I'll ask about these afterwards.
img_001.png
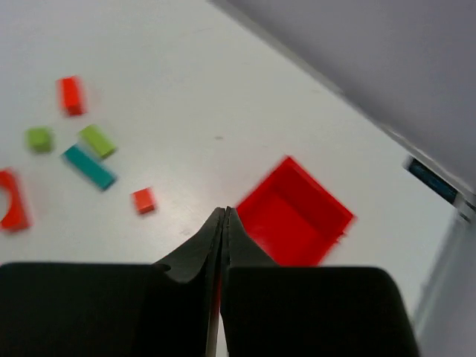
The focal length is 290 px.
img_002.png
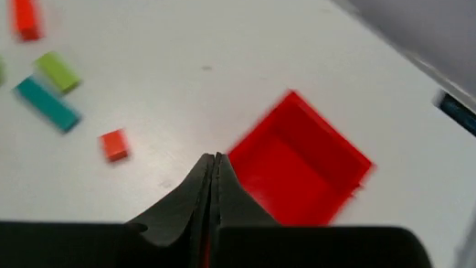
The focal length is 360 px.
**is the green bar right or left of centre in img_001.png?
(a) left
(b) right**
a

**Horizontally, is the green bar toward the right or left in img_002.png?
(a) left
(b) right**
a

